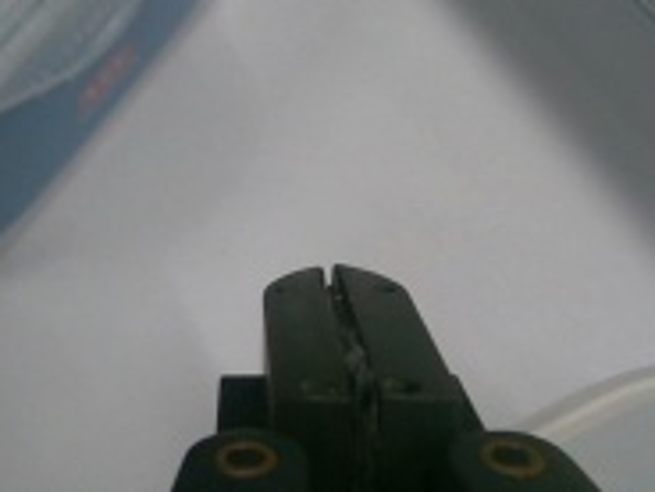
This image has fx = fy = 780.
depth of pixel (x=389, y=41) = 20.6 cm
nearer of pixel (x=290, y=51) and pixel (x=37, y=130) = pixel (x=37, y=130)
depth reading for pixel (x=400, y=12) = 21.0 cm
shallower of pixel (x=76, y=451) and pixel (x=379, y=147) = pixel (x=76, y=451)
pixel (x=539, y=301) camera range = 17.5 cm
